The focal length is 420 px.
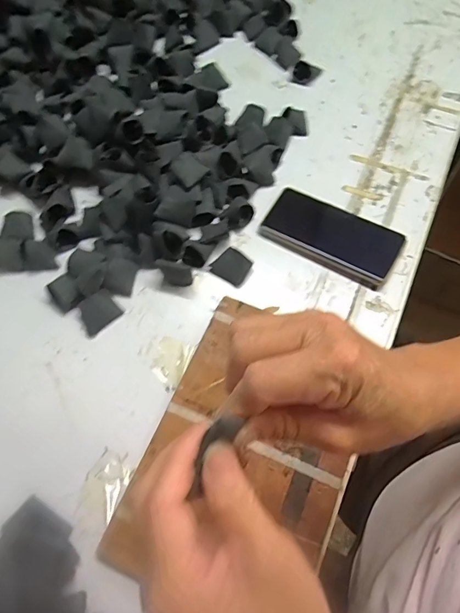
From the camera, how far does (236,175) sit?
0.545 meters

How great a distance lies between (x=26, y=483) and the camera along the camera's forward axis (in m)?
0.406

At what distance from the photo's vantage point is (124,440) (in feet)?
1.368

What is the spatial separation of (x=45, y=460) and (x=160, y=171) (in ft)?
1.150

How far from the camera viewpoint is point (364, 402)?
186 millimetres

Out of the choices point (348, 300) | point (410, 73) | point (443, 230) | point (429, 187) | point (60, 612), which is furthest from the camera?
point (443, 230)

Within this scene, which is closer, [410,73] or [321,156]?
[321,156]

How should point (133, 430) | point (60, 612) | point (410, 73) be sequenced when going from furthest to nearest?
1. point (410, 73)
2. point (133, 430)
3. point (60, 612)

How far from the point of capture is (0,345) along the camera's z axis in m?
0.471

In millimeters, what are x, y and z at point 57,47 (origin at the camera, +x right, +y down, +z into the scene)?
(-246, -370, 602)

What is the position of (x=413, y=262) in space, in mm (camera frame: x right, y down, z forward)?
(216, -52, 498)

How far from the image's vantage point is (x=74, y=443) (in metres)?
0.420

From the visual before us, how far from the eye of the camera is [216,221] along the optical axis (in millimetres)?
535

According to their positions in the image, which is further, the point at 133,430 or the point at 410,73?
the point at 410,73

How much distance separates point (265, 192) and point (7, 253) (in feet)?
1.062

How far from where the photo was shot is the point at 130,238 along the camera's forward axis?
49.5cm

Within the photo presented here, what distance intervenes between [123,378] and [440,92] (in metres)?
0.594

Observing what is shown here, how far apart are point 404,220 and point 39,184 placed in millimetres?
454

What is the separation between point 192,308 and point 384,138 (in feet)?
1.187

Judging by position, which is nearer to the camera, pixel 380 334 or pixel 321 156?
pixel 380 334

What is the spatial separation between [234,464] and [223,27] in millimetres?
715

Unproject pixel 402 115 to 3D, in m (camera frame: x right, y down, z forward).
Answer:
(0.243, -0.270, 0.596)

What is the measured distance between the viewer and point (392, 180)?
1.803ft
